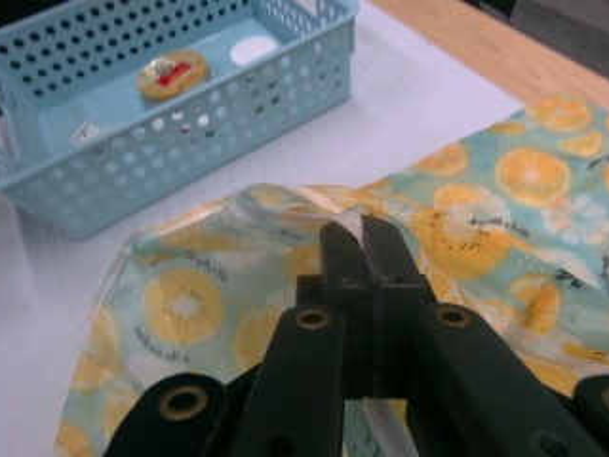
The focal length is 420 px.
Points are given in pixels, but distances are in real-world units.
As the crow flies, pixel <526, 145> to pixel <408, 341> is 288mm.
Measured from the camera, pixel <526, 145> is 310mm away.
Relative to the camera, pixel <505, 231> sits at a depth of 275mm.
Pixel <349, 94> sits 362mm from the camera.
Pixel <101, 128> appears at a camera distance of 396mm.
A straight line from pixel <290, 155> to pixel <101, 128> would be 188mm long.
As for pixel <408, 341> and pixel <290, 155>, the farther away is pixel <290, 155>.
